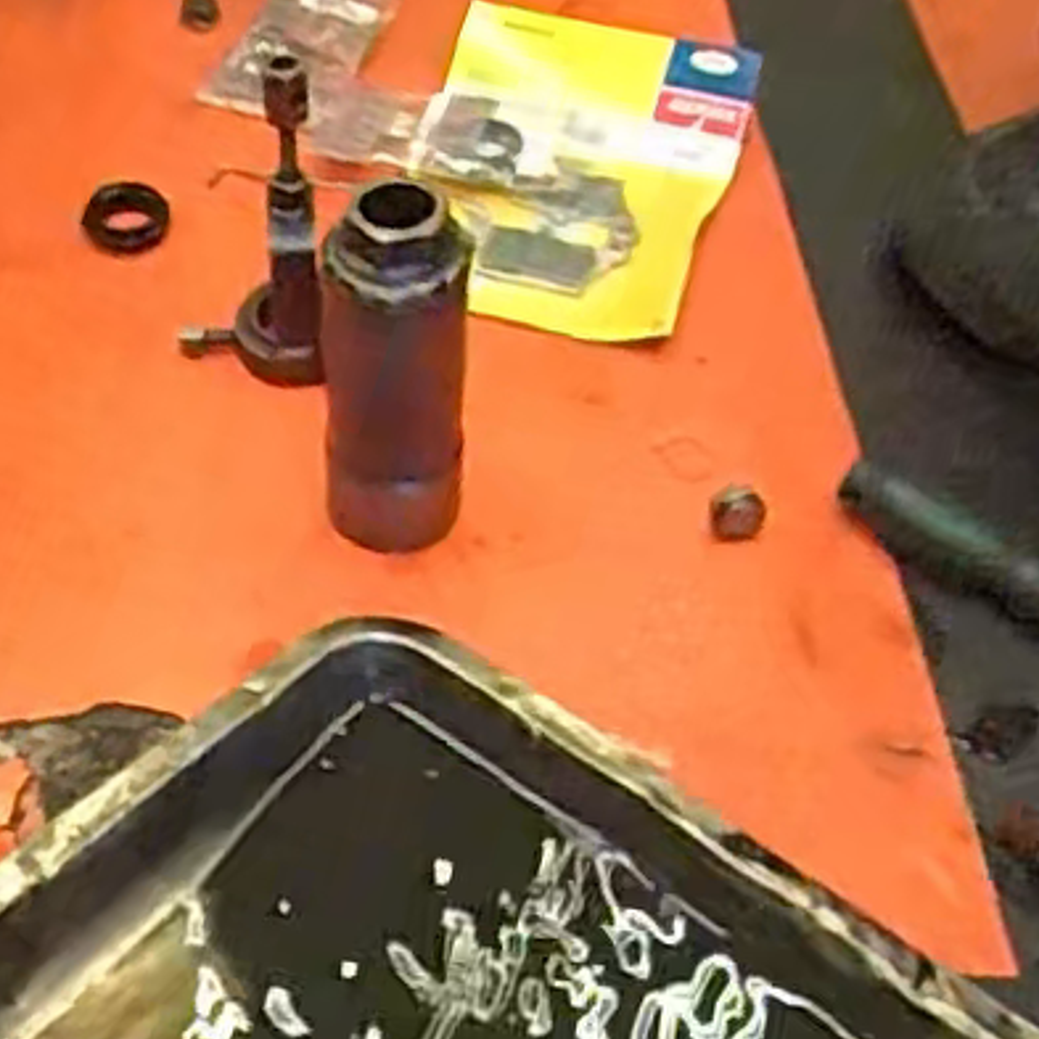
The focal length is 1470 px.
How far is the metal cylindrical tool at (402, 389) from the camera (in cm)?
53.5
